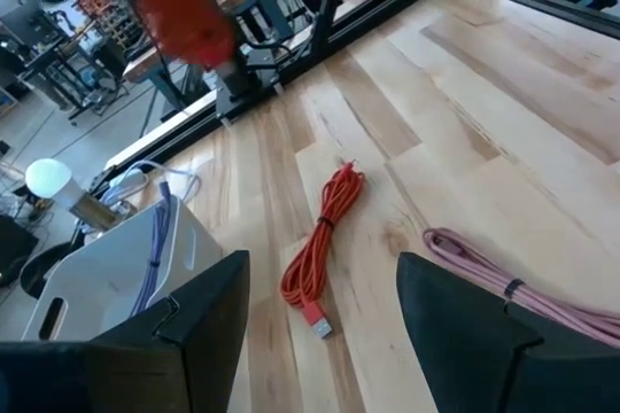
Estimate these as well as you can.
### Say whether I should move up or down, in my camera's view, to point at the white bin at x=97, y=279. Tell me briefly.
Should be down.

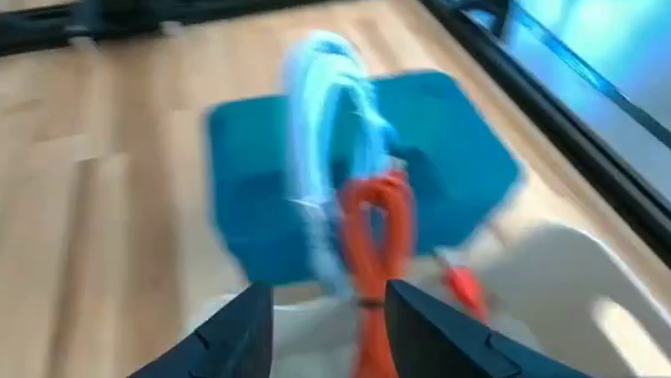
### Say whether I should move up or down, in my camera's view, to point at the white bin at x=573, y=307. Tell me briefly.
Should be down.

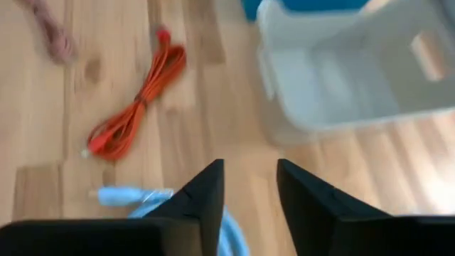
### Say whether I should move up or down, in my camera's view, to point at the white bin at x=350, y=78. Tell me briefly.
Should be up.

